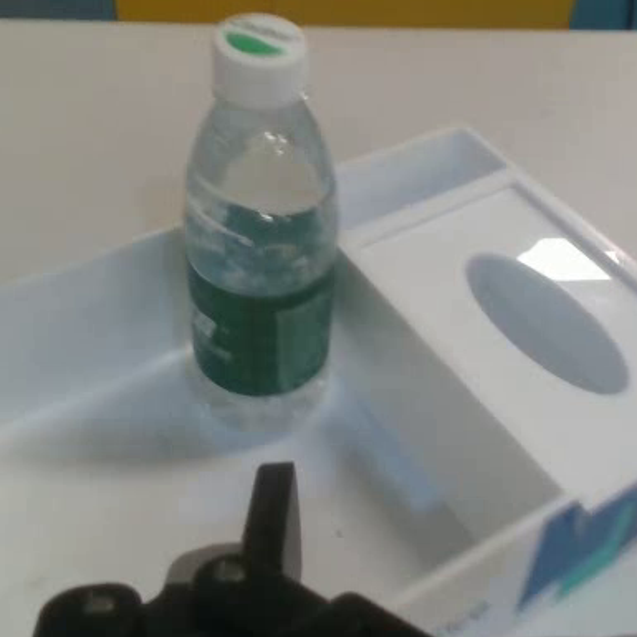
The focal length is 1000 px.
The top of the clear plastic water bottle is 7.4 in above the table.
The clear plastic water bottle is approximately 2.2 in in width.
